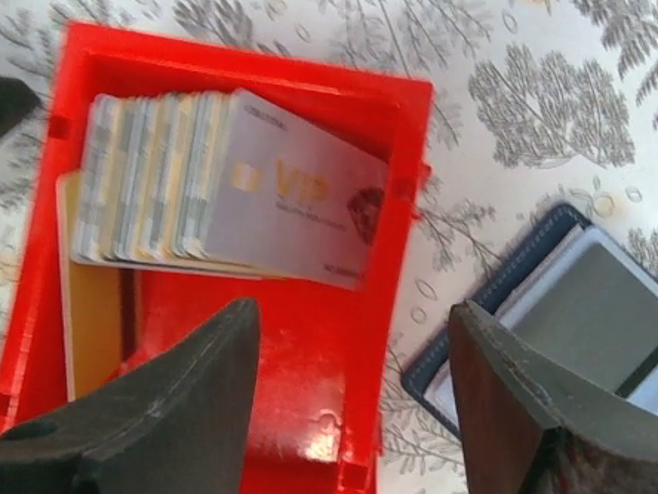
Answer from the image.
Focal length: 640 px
Question: If this shot were printed on clear film and looked at from the front, would the white VIP card located at 300,196 appear on the right or left of the orange-tan card located at 94,312?
[A] right
[B] left
Answer: [A] right

Question: Someone behind the camera has a finger on the white VIP card located at 300,196. Should I tell them to slide it right or left to reach the orange-tan card located at 94,312?
[A] right
[B] left
Answer: [B] left

